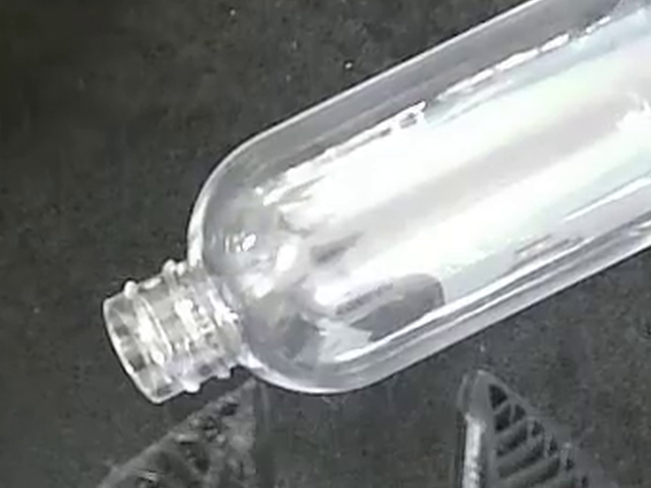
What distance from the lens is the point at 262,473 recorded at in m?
0.126

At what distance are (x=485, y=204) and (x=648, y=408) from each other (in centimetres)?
6.4

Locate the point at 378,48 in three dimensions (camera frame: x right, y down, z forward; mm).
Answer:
(10, -35, 156)

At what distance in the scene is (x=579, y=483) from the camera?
0.105 metres

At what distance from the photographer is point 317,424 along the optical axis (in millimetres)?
153

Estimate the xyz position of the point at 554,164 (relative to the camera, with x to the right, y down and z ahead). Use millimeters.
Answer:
(32, -11, 119)

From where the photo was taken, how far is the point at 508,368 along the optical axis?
15.5 centimetres

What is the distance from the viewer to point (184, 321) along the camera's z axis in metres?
0.126

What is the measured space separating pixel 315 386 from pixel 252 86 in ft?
0.187

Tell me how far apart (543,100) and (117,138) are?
0.243ft

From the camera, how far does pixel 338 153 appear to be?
124 mm

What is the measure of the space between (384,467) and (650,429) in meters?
0.050

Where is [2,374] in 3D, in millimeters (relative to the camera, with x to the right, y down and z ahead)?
(-56, 23, 152)

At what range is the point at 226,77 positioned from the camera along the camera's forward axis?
0.155m

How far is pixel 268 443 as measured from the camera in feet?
0.423

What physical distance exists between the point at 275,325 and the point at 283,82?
52 mm

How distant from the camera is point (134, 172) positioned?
0.504 feet
